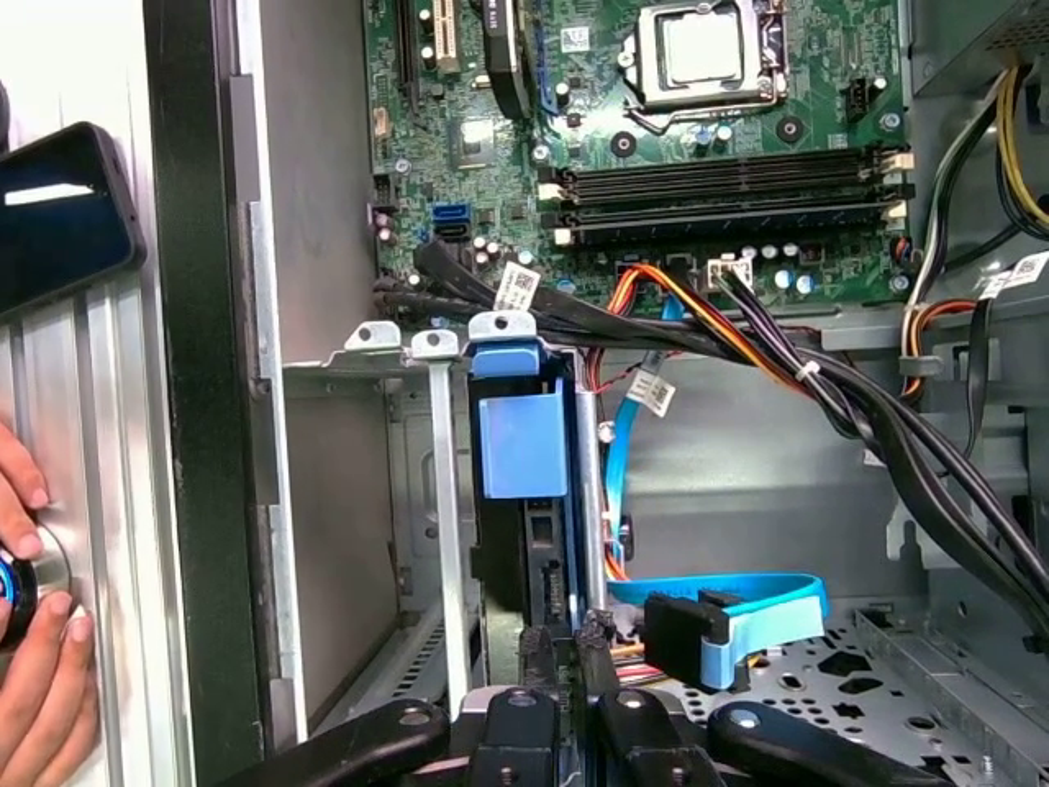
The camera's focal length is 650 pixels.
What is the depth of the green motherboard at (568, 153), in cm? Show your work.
Physical size ~ 20.0 cm
Opposite edges: (372, 153), (805, 153)
Apparent size = 805 - 372 = 433 px
Depth = focal length * physical size / apparent size = 650 * 20.0 / 433 = 30.0 cm
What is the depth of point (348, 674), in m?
0.241
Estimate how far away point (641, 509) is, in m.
0.319
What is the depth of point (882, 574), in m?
0.308
